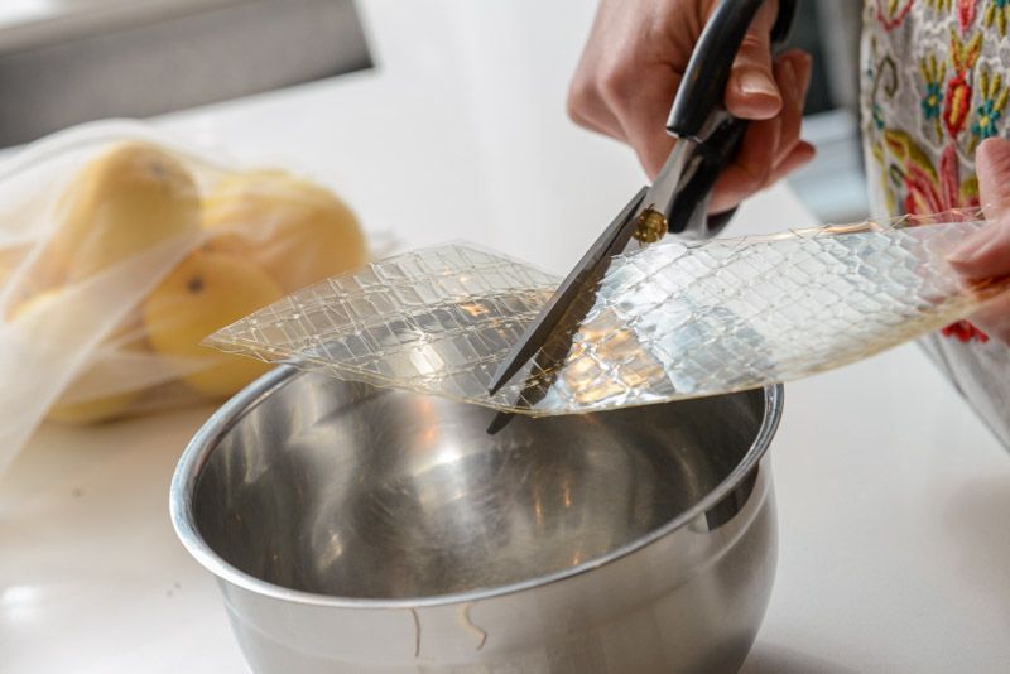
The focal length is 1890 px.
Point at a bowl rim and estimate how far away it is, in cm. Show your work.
Pixel: (301, 597)
Opposite edges: (169, 511), (755, 466)
Apparent size = √((755 − 169)² + (511 − 466)²) = 588 px
Physical size ≈ 18.7 cm
Depth = focal length × physical size / apparent size = 1890 × 18.7 / 588 = 60.1 cm
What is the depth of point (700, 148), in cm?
77.1
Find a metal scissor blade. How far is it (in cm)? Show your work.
Pixel: (570, 293)
Opposite edges: (491, 394), (645, 189)
Apparent size = √((645 − 491)² + (394 − 189)²) = 256 px
Physical size ≈ 8.9 cm
Depth = focal length × physical size / apparent size = 1890 × 8.9 / 256 = 65.7 cm
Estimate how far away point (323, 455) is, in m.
0.708
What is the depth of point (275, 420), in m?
0.692
